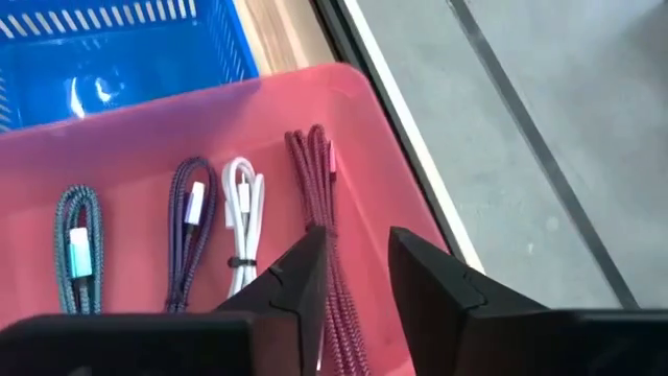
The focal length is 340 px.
Pointing the fingers straight at the pink bin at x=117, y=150 calls for a shift of 125 mm to the left and 11 mm up.
The pink bin lies ahead of the gripper tips, along the gripper axis, by 78 mm.
